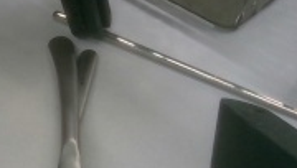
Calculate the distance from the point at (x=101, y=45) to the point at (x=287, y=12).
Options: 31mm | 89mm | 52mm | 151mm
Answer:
151mm
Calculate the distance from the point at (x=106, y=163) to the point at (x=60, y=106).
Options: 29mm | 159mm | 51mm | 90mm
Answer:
51mm
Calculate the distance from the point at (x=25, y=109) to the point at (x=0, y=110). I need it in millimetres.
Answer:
17mm
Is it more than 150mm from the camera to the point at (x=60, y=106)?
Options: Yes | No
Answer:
Yes
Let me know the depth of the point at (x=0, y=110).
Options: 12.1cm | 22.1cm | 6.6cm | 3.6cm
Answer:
22.1cm
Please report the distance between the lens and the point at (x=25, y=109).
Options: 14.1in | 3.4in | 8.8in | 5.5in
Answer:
8.8in
